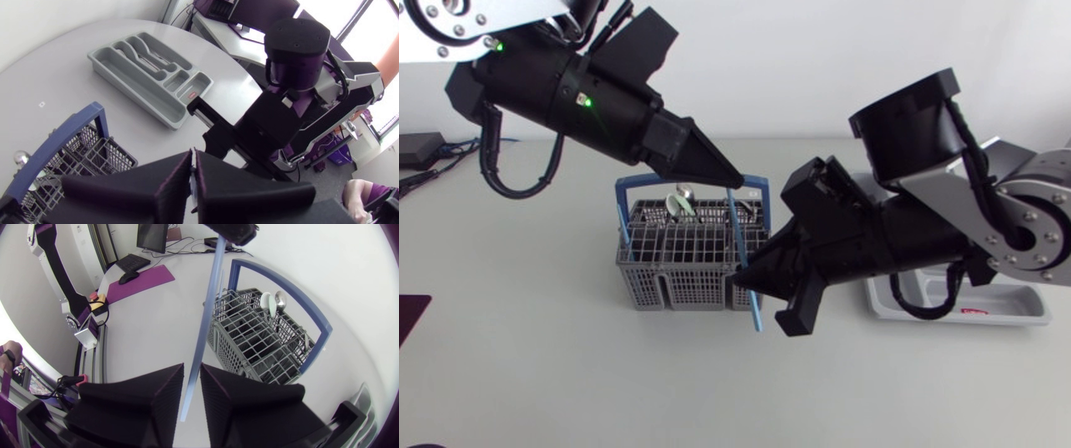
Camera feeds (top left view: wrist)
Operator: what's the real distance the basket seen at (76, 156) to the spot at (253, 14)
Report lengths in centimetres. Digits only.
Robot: 135.6
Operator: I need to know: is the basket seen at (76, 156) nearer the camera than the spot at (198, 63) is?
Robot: Yes
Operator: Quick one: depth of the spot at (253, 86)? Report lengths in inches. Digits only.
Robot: 32.5
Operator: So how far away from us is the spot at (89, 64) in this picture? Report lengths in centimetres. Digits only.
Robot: 48.3
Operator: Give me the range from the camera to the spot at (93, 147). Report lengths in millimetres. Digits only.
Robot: 231
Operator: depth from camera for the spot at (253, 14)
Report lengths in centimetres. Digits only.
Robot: 113.1
